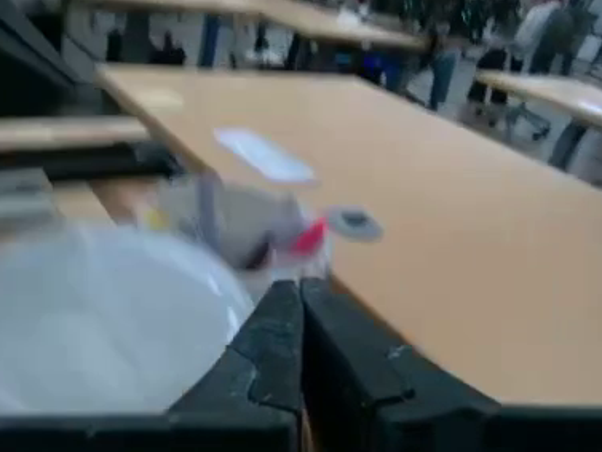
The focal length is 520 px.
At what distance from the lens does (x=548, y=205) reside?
34.74 inches

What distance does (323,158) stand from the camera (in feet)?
2.685

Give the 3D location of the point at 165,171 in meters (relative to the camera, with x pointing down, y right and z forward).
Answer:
(-0.066, -0.165, 0.613)

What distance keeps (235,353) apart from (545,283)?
62.9cm

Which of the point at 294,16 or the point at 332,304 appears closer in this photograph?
the point at 332,304

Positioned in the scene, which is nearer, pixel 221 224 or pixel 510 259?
pixel 221 224

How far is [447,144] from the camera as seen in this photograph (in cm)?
107.0

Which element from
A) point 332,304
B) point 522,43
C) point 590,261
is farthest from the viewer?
point 522,43

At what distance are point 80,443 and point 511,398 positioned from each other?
458 mm

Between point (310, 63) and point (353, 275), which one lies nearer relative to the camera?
point (353, 275)

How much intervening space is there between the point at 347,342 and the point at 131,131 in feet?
2.205

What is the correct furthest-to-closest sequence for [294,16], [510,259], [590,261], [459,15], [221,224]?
1. [459,15]
2. [294,16]
3. [590,261]
4. [510,259]
5. [221,224]

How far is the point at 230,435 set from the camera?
0.113 ft

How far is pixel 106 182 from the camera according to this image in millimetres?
568

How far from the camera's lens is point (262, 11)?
2413 millimetres

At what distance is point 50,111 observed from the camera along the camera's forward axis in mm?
131

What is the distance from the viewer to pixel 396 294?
1.729 feet

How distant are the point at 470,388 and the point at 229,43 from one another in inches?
160.16

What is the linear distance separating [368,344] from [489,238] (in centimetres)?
66.6

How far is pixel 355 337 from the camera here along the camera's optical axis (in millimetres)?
78

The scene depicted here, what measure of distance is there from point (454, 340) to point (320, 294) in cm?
42.0

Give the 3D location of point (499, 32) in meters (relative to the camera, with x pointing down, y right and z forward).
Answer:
(-1.435, 1.455, 3.980)

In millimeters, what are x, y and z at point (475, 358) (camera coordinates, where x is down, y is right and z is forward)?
(115, 150, 468)
